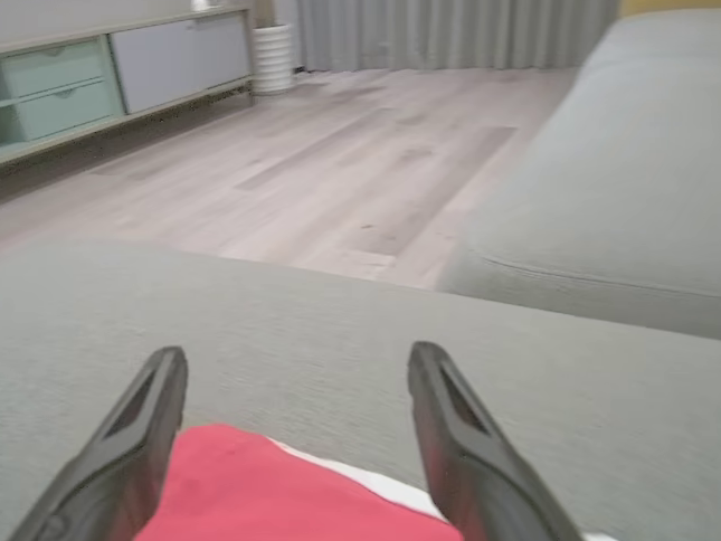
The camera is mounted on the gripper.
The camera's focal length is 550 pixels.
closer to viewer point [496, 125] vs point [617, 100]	point [617, 100]
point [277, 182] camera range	188.2 centimetres
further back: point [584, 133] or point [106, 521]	point [584, 133]
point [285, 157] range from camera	215.6 centimetres
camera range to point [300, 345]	34.3 centimetres
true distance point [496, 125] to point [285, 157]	84.6 centimetres
